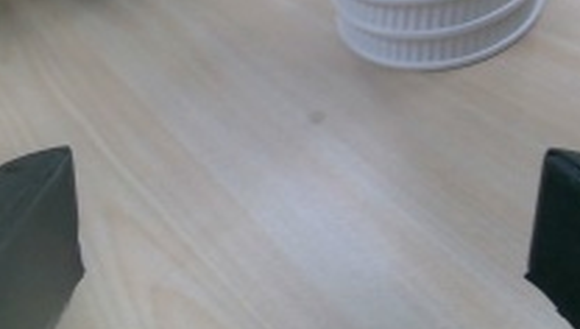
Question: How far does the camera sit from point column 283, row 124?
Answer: about 22.2 cm

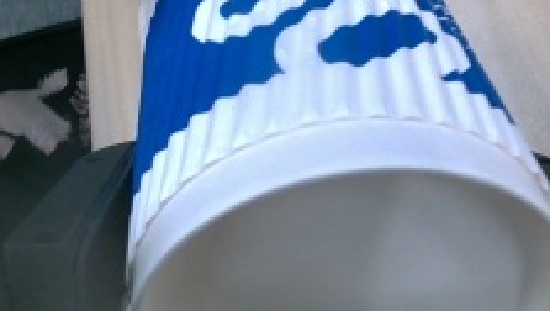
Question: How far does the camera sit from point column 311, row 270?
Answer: about 6.6 cm

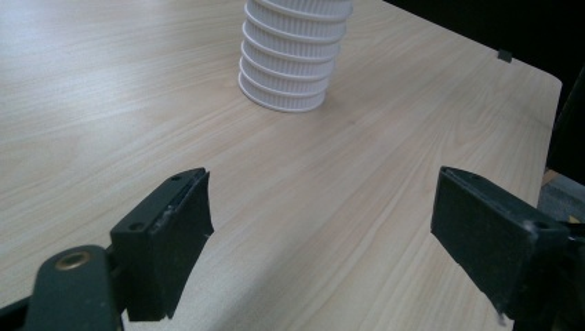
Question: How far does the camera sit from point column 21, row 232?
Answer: about 13.9 cm

